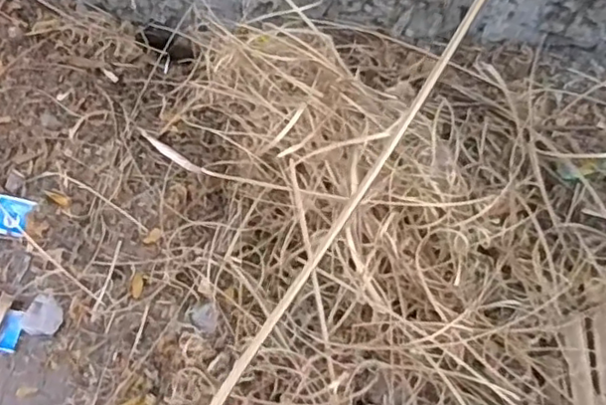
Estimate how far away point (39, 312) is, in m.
0.860
